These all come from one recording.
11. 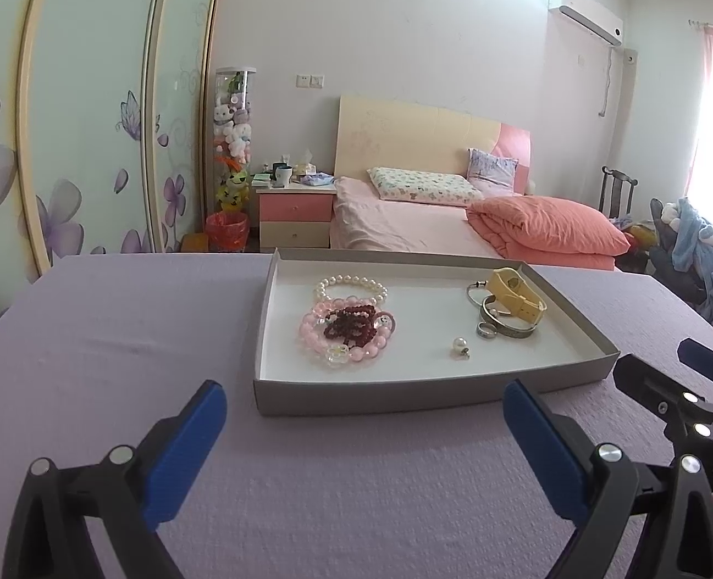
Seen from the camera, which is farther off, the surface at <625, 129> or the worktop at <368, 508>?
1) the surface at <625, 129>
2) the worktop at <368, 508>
1) the surface at <625, 129>
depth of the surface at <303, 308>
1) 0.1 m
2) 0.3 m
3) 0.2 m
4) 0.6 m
2) 0.3 m
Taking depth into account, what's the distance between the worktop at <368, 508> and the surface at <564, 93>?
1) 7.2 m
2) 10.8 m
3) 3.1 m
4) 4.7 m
3) 3.1 m
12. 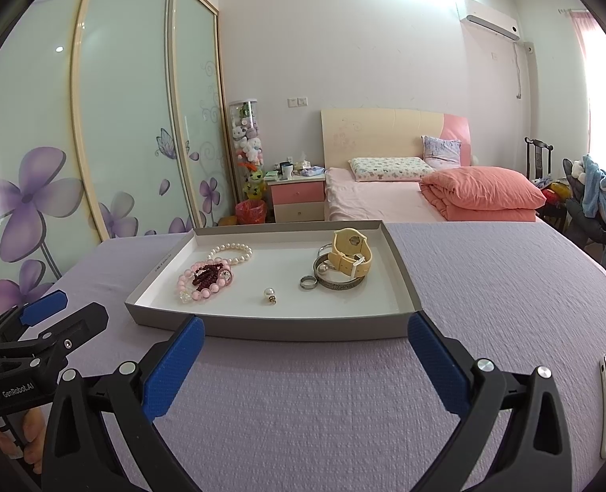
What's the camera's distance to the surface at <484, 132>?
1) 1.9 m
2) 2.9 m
1) 1.9 m
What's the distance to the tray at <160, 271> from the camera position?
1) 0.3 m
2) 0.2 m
1) 0.3 m
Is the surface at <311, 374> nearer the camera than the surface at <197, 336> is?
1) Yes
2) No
2) No
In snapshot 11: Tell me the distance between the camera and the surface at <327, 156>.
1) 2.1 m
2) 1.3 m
1) 2.1 m
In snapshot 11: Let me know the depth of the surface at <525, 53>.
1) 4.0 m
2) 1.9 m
2) 1.9 m
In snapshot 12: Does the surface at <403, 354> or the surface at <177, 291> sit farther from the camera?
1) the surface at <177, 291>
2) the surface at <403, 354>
1) the surface at <177, 291>
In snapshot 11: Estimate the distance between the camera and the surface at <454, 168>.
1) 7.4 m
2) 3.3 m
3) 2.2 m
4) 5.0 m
3) 2.2 m
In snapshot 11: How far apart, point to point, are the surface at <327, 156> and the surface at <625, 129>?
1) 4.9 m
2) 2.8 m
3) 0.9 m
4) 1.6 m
2) 2.8 m
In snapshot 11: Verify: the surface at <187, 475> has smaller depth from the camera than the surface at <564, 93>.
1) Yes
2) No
1) Yes
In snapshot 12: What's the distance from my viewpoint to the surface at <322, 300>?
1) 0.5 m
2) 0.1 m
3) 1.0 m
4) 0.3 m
4) 0.3 m
